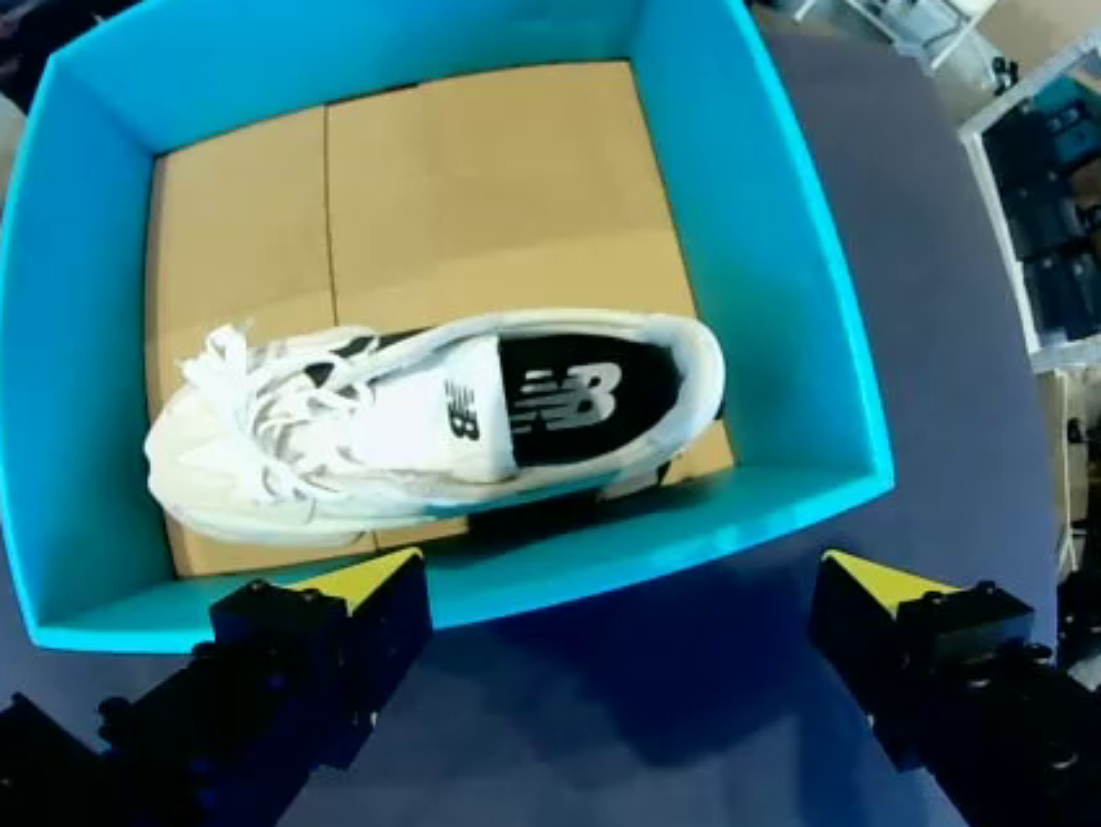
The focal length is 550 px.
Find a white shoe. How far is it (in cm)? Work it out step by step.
Location: (314, 439)
Opposite edges: (430, 329), (440, 516)
Span in pixels = sqrt((440 - 430)^2 + (516 - 329)^2) = 187 px
Real span ≈ 6.9 cm
Depth = focal length * real span / span in pixels = 550 * 6.9 / 187 = 20.3 cm
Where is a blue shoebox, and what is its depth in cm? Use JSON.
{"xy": [376, 9], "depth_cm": 23.1}
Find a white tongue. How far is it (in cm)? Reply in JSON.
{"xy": [436, 418], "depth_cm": 19.0}
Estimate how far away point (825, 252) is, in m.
0.195
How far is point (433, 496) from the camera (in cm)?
18.8
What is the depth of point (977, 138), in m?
1.351
